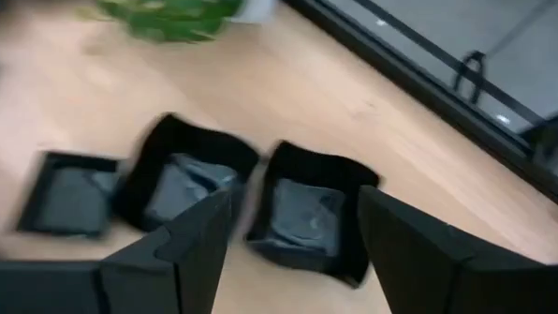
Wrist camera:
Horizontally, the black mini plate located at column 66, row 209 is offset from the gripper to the left.
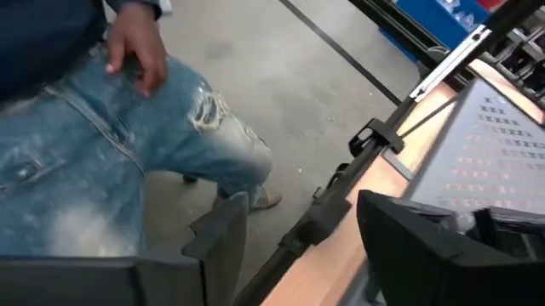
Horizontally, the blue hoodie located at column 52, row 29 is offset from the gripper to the left.
